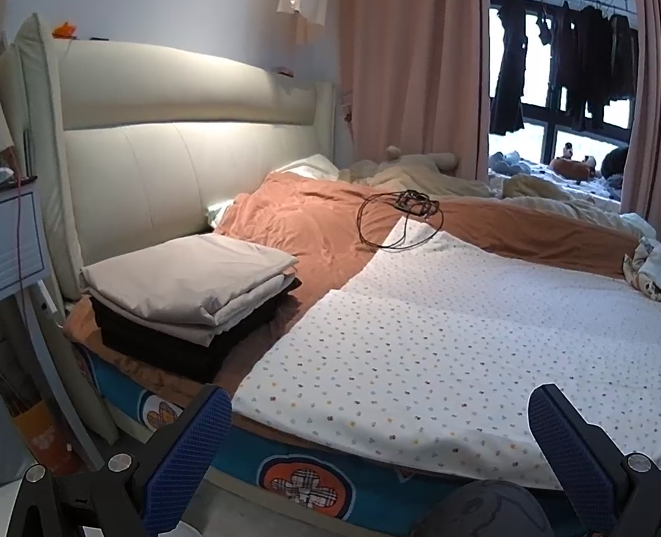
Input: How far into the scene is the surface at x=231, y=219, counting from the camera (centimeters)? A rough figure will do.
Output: About 111 cm
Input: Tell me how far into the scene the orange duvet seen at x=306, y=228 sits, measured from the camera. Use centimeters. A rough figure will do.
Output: About 109 cm
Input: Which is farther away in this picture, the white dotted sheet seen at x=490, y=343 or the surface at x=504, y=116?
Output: The surface at x=504, y=116
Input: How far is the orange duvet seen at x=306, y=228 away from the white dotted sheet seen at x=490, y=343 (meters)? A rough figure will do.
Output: About 0.67 m
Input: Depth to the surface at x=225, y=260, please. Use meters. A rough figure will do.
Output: About 0.65 m
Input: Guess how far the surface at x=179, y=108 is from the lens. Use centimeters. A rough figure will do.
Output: About 101 cm
